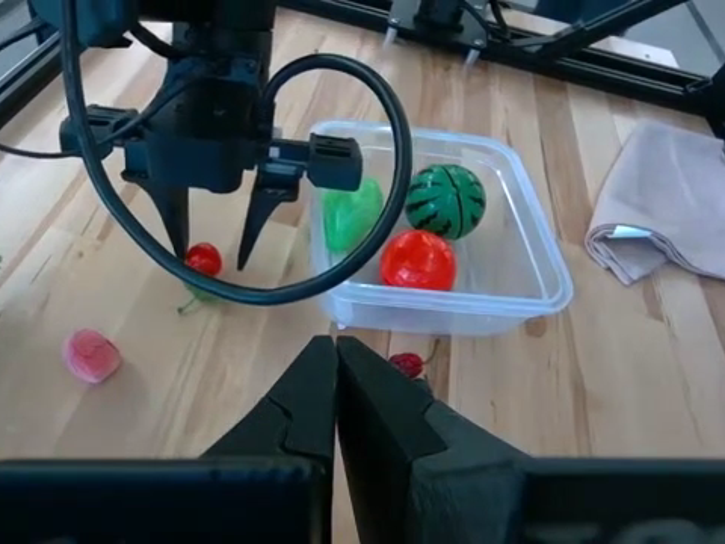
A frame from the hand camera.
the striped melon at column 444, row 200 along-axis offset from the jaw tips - 9.7 inches
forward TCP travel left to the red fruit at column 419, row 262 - 8.7 inches
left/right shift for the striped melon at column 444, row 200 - 3.6 inches right
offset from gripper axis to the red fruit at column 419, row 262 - 2.8 inches right, 1.9 inches down
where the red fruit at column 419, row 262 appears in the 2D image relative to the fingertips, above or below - above
